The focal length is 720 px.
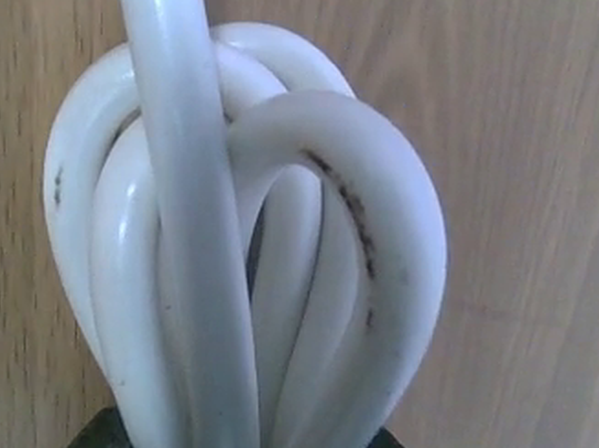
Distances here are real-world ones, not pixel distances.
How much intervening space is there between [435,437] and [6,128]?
0.11m

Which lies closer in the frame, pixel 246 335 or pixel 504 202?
pixel 246 335

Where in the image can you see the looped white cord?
[246, 306]

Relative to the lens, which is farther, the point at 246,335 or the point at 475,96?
the point at 475,96

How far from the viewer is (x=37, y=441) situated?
9.9 centimetres

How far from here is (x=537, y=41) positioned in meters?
0.12

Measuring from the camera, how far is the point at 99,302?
7.7 cm

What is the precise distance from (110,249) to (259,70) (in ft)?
0.09

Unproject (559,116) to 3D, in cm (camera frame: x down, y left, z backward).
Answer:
(-1.9, -4.5, -13.0)

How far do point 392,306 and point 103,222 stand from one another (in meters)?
0.03

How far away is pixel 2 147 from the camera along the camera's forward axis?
3.13 inches

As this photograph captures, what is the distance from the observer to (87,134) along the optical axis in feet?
0.26

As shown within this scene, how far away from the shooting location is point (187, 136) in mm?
70

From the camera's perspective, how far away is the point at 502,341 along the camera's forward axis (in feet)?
0.49

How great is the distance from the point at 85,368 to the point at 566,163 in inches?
3.68

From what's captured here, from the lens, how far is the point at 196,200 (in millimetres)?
72

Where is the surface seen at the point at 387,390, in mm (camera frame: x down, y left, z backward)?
(17, -9, -77)
